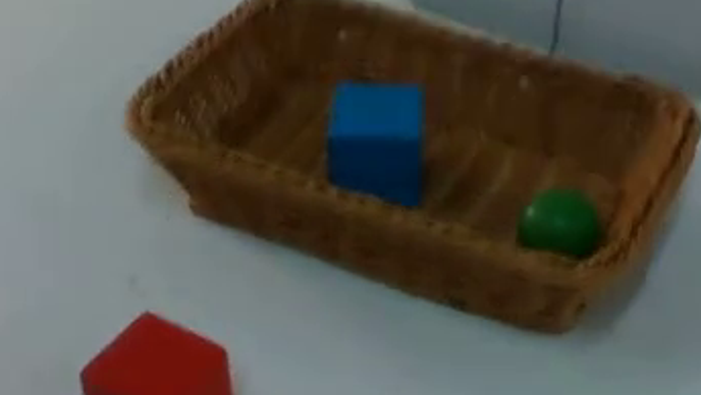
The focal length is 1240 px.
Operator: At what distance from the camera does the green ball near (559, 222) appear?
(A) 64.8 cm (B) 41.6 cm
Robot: (A)
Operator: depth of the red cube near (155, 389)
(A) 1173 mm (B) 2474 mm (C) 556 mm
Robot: (C)
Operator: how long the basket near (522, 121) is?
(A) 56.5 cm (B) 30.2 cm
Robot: (B)
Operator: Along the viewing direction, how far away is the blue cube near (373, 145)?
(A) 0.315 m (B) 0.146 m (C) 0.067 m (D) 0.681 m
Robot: (D)
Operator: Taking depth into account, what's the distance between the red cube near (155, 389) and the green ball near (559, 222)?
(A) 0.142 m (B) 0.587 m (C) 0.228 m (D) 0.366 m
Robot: (C)
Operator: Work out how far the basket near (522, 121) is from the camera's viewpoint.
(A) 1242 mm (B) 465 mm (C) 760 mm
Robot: (C)
